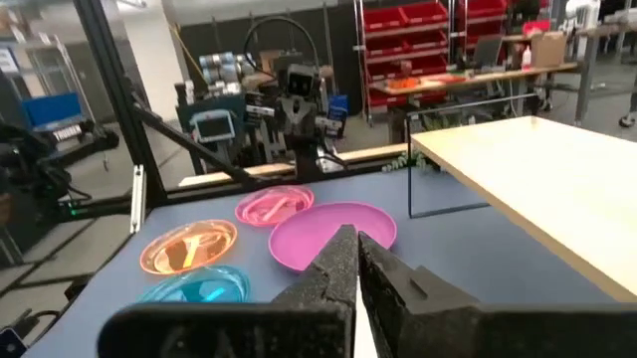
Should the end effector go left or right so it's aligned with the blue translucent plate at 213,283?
left
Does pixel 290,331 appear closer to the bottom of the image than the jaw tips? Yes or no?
yes
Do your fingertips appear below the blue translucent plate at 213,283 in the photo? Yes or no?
no
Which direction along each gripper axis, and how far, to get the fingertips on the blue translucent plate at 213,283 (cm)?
left by 16.0 centimeters, down by 23.6 centimeters and forward by 27.4 centimeters
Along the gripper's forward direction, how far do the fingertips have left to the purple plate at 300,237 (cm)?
36.1 centimeters
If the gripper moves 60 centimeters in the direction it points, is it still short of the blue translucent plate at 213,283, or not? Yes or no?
no
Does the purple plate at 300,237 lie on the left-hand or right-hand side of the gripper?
left
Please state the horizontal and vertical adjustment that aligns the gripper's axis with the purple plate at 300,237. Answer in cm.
left by 4.4 centimeters and down by 21.2 centimeters
